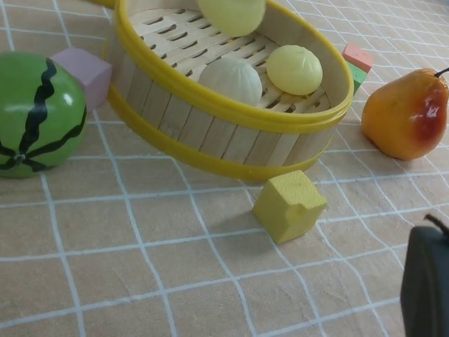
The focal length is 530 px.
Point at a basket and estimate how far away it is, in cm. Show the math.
Position in the image: (247, 142)
Opposite edges: (107, 40), (338, 120)
Size in pixels = √((338 - 107)² + (120 - 40)²) = 244 px
Physical size ≈ 19.7 cm
Depth = focal length · physical size / size in pixels = 530 · 19.7 / 244 = 42.8 cm
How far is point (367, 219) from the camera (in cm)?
44.2
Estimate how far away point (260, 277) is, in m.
0.348
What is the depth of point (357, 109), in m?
0.592
